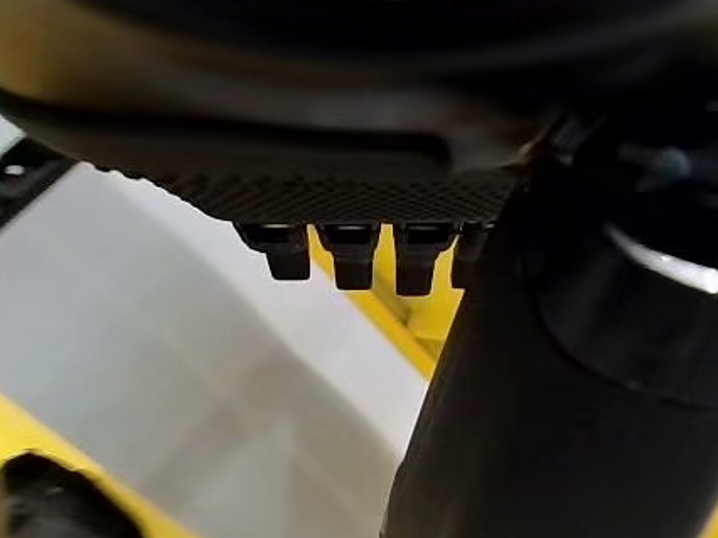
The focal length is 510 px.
- Estimate the camera's range to the surface at <509, 329>. [m]
- 0.06 meters.
- From the camera, how far is the surface at <551, 294>, in m?
- 0.06 meters.
- How far is the surface at <573, 435> from the surface at <551, 294>, in m?
- 0.02 meters.
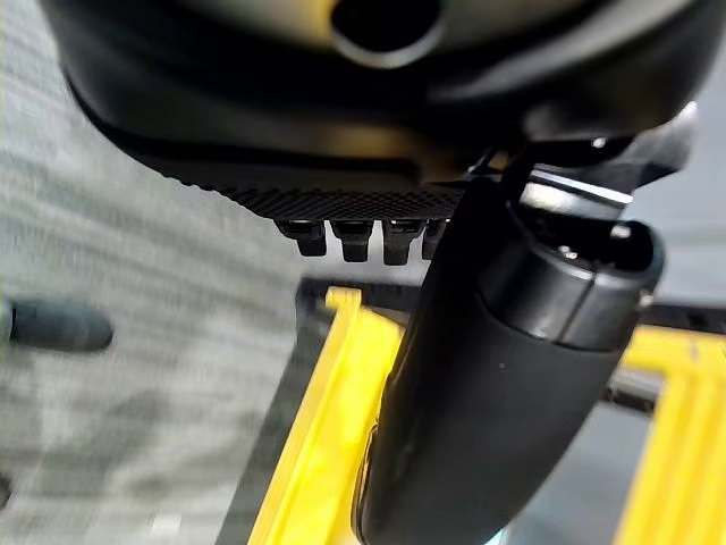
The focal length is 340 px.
- Estimate the camera's range to the surface at <217, 457>. [m]
- 0.65 meters.
- From the camera, how far is the surface at <261, 34>, in m?
- 0.04 meters.
- How far is the surface at <261, 34> from the surface at <217, 457>, in m?
- 0.75 meters.
